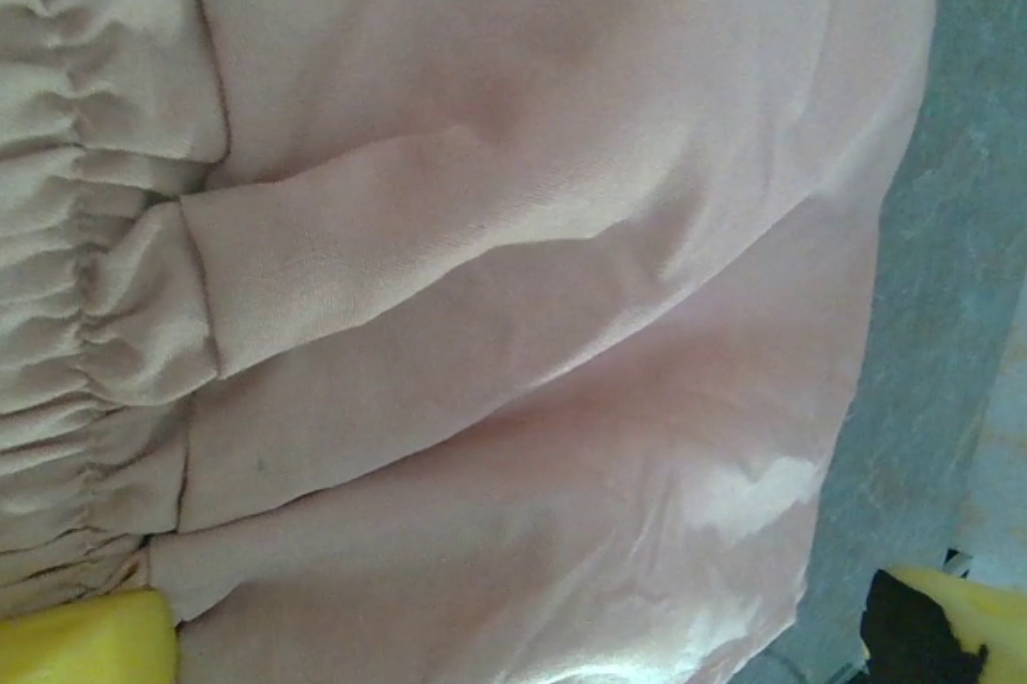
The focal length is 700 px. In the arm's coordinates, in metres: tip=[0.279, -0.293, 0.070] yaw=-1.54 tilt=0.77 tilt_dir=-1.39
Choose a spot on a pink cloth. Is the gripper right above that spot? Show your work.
Pink cloth: pixel (463, 397)
Spot straight below the gripper: (440, 555)
Error right in the picture ≈ 0.009 m
Error up in the picture ≈ 0.023 m
Picture right, in the arm's axes = (cos(yaw), sin(yaw)) = (cos(-1.54), sin(-1.54)) = (0.031, -1.000)
Picture up, in the arm's axes = (-sin(yaw), cos(yaw)) = (1.000, 0.031)
Move = error right × picture right + error up × picture up = 0.009 × (0.031, -1.000) + 0.023 × (1.000, 0.031) = (0.023, -0.008) m
Target = tip + move = (0.279, -0.293) + (0.023, -0.008) = (0.302, -0.301) m
Length of the move = √(0.023² + (-0.008)²) = 0.024 m
Lined up (within 0.02 m)? 0.024 ≥ 0.02, so no
